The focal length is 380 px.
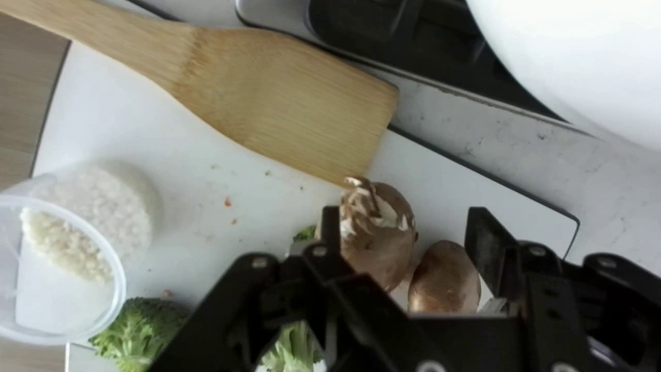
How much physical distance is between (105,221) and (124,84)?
6.6 cm

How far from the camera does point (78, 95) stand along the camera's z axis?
0.596 ft

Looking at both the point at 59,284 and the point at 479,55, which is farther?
the point at 59,284

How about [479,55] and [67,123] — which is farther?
[67,123]

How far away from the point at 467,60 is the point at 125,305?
20.7 cm

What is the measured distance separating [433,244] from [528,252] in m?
0.097

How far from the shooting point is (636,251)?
0.254m

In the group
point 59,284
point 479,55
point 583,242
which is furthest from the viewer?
point 583,242

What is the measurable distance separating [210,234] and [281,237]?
40mm

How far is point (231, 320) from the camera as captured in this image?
0.299ft

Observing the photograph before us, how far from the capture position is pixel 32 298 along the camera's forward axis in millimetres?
226

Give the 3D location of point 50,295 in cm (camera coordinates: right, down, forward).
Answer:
(-16.8, 6.4, 22.5)

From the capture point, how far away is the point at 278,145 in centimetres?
19.1

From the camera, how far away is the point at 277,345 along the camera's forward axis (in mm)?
211

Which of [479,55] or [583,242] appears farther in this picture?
[583,242]

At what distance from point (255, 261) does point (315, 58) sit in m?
0.105

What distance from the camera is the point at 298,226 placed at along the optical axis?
8.55 inches

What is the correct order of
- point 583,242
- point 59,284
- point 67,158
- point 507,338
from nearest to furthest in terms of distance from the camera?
point 507,338, point 67,158, point 59,284, point 583,242

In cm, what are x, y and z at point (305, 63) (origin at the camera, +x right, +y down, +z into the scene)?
(-1.3, -5.8, 17.7)

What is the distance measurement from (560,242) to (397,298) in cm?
10.9

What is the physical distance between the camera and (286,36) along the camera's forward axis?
174 millimetres

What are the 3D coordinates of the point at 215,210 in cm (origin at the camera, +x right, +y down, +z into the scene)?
(-6.6, 1.3, 21.0)

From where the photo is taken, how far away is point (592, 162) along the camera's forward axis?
8.90 inches
